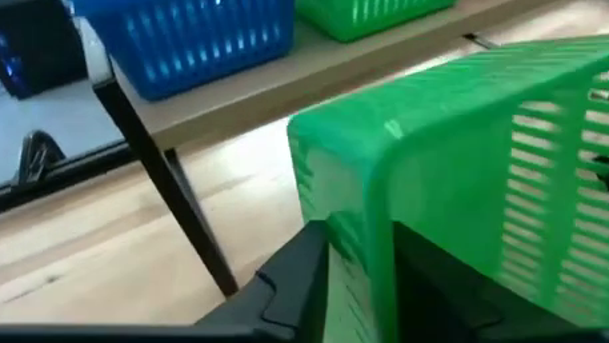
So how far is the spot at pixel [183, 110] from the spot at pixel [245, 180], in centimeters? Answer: That's roughly 17.8 cm.
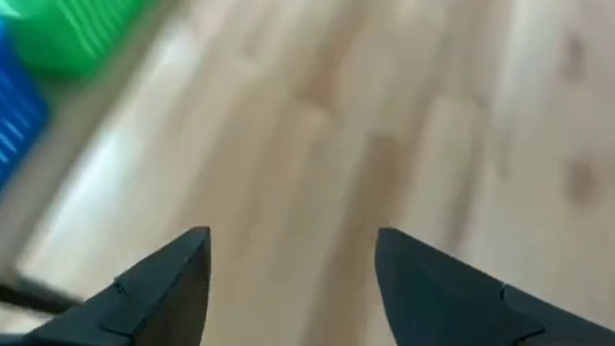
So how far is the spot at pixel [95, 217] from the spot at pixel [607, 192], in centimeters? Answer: That's roughly 39.7 cm.
